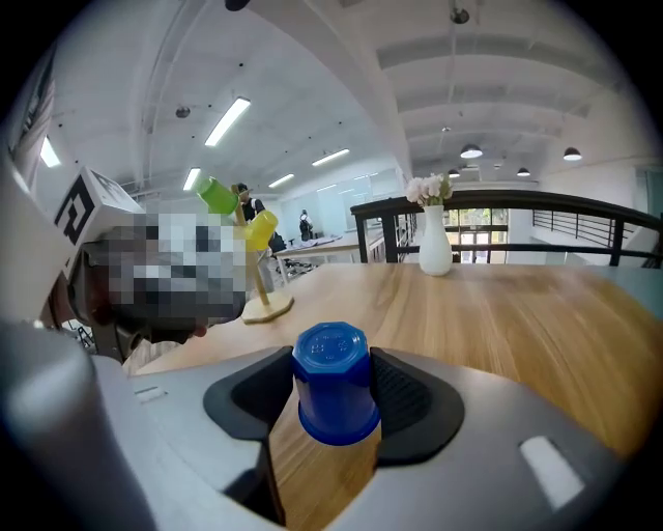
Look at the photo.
If I'm looking through this camera, how far away is the blue cup at <334, 383>?
=> 0.07 metres
Range to the spot at <252, 163>?
=> 4.30 metres
Any idea how far the blue cup at <334, 383> is from the spot at <329, 170>?
=> 6.06 metres
how much deeper in the frame is the spot at <339, 219> than the spot at <354, 239>
=> 4.11 metres
How do the spot at <218, 150> and the spot at <385, 182> compare, which is closer to the camera?
=> the spot at <218, 150>
